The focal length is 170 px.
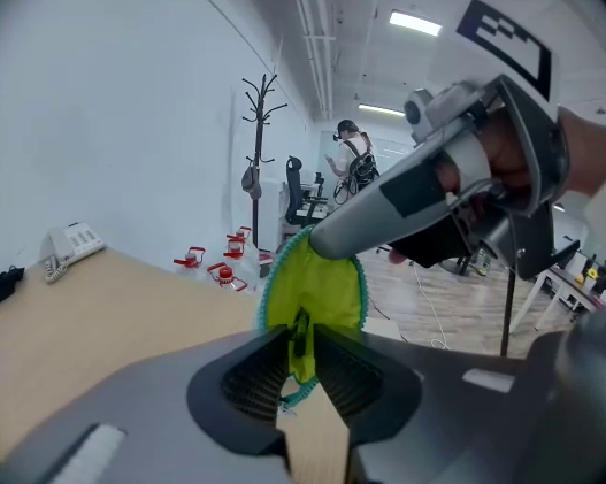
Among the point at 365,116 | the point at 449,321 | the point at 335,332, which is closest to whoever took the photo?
the point at 335,332

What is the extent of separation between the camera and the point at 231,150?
49.62 inches

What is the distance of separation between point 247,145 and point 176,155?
2.838ft

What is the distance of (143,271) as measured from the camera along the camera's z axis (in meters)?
0.315

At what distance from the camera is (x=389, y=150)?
4113 millimetres

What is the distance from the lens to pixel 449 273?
2191 mm

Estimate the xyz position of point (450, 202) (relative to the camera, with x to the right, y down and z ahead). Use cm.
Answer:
(6.5, -1.7, 6.2)

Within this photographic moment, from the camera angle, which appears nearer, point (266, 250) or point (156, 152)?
point (156, 152)

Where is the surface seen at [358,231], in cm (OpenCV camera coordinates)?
(2.7, -0.5, 8.3)

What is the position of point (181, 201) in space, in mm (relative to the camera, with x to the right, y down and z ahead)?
(-708, -236, 874)

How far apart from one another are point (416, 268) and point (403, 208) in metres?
2.709

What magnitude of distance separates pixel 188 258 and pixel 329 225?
992 mm

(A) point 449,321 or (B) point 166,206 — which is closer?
(B) point 166,206

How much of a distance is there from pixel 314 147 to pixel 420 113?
471.9cm

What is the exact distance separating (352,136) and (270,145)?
0.963 meters

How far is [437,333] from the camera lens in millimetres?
1144

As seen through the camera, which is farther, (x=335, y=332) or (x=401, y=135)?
(x=401, y=135)

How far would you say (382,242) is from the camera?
8.2 centimetres

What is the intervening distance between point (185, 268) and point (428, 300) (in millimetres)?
2166

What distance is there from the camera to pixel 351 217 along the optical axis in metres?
0.083

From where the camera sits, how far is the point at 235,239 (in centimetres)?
110.5

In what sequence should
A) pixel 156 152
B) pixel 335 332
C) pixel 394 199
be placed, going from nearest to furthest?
pixel 394 199
pixel 335 332
pixel 156 152

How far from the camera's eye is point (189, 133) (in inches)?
31.93
